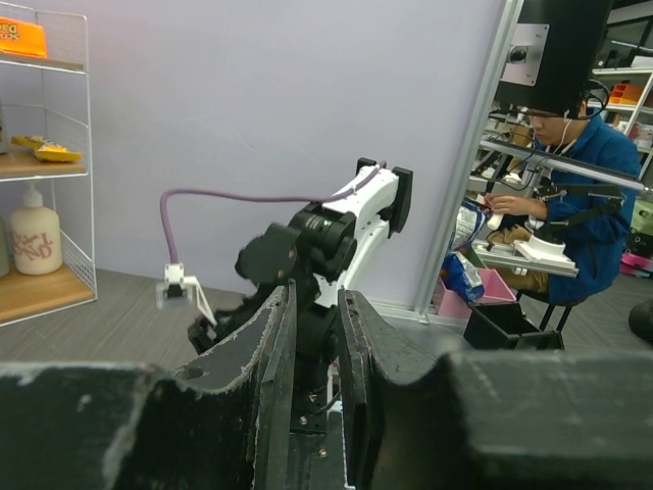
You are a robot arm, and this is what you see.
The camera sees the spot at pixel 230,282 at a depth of 0.90 meters.
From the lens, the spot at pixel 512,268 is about 1.36 meters away.
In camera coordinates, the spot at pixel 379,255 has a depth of 0.89 meters.
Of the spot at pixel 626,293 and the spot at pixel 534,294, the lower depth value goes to the spot at pixel 534,294.
